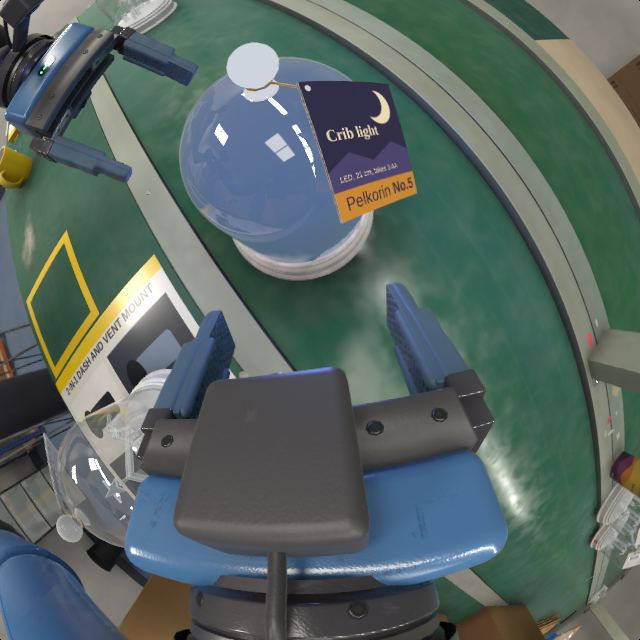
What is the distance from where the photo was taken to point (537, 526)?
0.311 metres

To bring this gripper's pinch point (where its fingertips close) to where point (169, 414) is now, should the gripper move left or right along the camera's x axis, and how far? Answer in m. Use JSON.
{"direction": "left", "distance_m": 0.049}

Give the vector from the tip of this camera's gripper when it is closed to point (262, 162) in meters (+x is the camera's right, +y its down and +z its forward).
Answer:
(-0.019, -0.072, -0.047)

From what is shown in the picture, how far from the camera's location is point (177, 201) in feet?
0.983

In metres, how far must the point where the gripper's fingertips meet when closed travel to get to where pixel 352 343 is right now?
0.148

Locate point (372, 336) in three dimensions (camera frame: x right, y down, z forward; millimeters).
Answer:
(58, 18, 296)

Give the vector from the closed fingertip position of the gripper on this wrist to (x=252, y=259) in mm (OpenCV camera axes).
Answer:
(-61, -60, 112)

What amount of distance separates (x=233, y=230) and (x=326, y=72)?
109mm

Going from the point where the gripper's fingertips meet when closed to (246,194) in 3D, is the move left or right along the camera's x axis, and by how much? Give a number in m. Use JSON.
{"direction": "left", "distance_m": 0.028}

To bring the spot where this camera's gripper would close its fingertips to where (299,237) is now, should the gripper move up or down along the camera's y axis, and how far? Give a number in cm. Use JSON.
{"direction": "up", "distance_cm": 4.8}

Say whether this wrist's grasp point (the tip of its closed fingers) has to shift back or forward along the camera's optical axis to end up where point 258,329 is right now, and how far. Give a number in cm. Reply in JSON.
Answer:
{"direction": "forward", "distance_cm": 13.6}

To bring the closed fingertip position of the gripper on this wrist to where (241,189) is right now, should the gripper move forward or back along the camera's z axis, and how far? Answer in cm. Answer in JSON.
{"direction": "back", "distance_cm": 3.7}

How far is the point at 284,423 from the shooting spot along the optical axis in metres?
0.045

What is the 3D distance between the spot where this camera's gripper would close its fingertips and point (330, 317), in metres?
0.139

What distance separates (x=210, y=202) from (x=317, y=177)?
0.061 metres

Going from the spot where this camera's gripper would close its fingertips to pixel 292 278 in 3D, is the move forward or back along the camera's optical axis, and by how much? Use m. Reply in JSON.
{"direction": "forward", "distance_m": 0.130}

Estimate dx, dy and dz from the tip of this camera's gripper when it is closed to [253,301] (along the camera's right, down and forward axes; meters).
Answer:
(-0.066, -0.019, 0.139)

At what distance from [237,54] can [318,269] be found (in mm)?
210

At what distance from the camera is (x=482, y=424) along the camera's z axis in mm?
69

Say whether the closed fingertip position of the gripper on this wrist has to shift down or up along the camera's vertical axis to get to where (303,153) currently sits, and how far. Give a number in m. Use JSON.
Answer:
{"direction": "up", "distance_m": 0.076}
